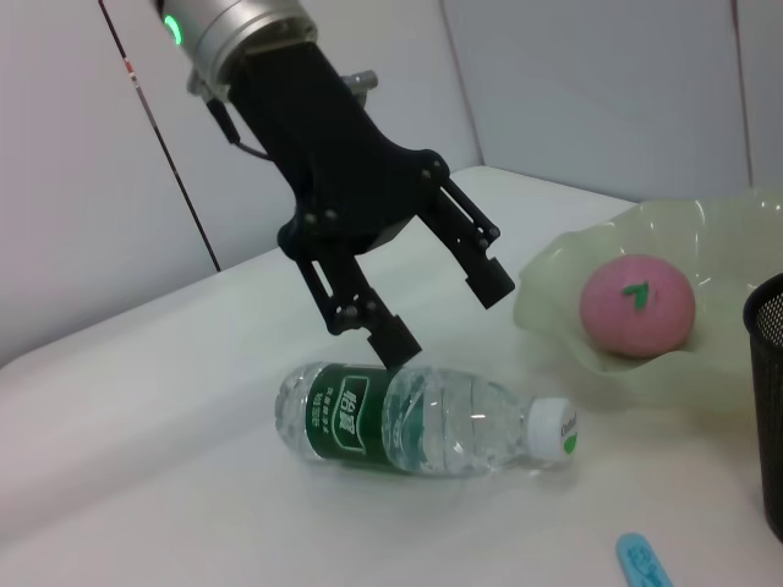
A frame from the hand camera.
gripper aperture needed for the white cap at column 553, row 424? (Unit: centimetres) 2.7 cm
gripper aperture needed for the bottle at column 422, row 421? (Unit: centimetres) 5.8 cm
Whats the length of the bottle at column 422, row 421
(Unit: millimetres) 178 mm
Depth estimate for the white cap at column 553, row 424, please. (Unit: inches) 14.6 in
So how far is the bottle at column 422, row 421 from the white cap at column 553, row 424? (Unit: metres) 0.071 m
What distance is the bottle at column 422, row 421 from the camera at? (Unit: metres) 0.400 m
